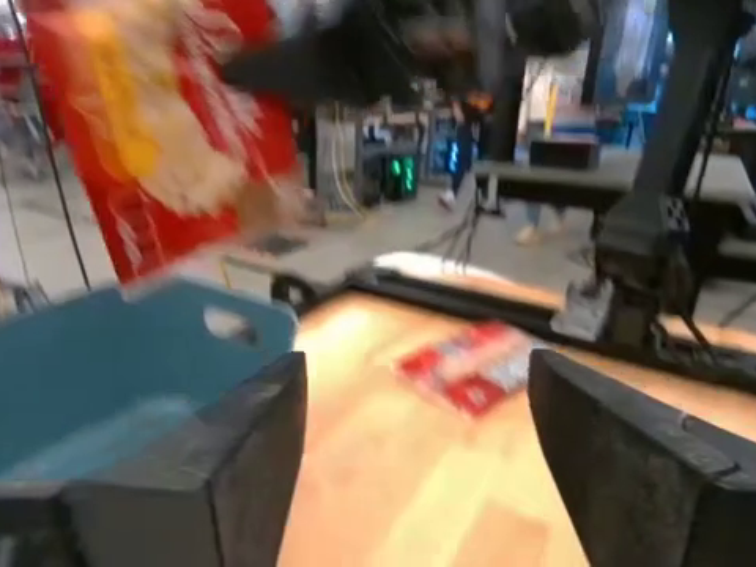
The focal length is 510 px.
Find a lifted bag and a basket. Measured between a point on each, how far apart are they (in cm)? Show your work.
Lifted bag: pixel (164, 133), depth ~ 22.4 cm
Basket: pixel (38, 396), depth ~ 37.7 cm
Offset across the image ~ 21.6 cm
Depth offset = 37.7 - 22.4 = 15.3 cm
Total distance = sqrt(offset across the image**2 + depth offset**2) = sqrt(21.6**2 + 15.3**2) = 26.5 cm
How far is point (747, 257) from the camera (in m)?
0.795
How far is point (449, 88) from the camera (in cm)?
24.3
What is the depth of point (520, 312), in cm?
66.1
